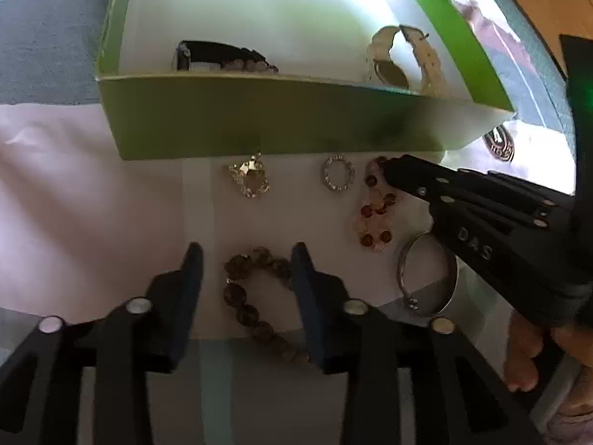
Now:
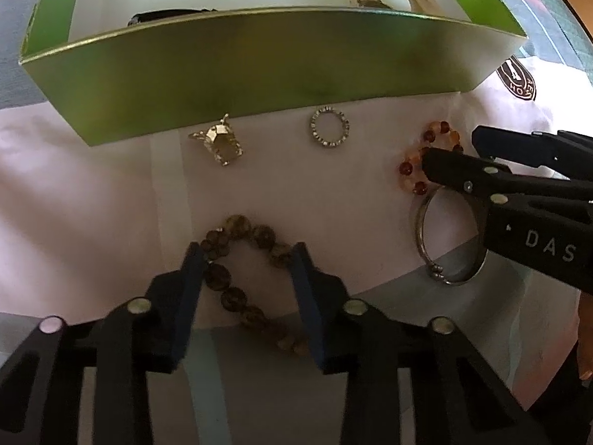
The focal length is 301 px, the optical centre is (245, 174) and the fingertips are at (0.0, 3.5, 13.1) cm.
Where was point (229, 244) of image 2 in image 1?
[251, 270]
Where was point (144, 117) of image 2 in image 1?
[182, 143]
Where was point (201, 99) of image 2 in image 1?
[235, 137]
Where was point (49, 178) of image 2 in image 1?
[77, 184]
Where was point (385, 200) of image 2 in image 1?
[376, 240]
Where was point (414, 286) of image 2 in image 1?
[394, 313]
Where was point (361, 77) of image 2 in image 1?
[373, 135]
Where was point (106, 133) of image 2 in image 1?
[144, 152]
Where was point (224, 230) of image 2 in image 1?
[249, 257]
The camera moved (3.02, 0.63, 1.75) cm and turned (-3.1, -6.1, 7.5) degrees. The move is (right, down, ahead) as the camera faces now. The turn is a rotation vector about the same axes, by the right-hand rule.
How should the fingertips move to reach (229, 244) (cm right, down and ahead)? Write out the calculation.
Match in image 1: (251, 270)
Lens distortion: small
Corrected for the turn = (251, 270) rotated by (3.1, 6.1, -7.5) degrees = (294, 250)
Disparity in x = 294 - 229 = 65 px
Pixels from centre = 294 - 245 = 49 px
Depth = (focal length · move right - pixels from centre · move ahead) / disparity = (301 · 3.02 - 49 · 1.75) / 65 = (909.02 - 85.75) / 65 = 823.27 / 65 = 12.7 cm
Right of the camera = (x - centre x) · depth / focal length = (229 - 245) · 12.7 / 301 = -0.7 cm
Down from the camera = (y - centre y) · depth / focal length = (244 - 174) · 12.7 / 301 = 3.0 cm
From the fingertips = (right, down, depth) - fingertips = (-0.7, 3.0, 12.7) - (0.0, 3.5, 13.1) = (-0.7, -0.5, -0.4) cm
Is that point where the fingertips would close? yes
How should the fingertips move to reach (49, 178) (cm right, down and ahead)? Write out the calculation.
Match in image 1: (77, 184)
Lens distortion: too large to triangulate
Depth ≈ 13.4 cm
Right of the camera ≈ -10.3 cm
Down from the camera ≈ 0.2 cm
From the fingertips = (right, down, depth) - fingertips = (-10.3, 0.2, 13.4) - (0.0, 3.5, 13.1) = (-10.3, -3.3, 0.3) cm
Is that point where the fingertips would close? no
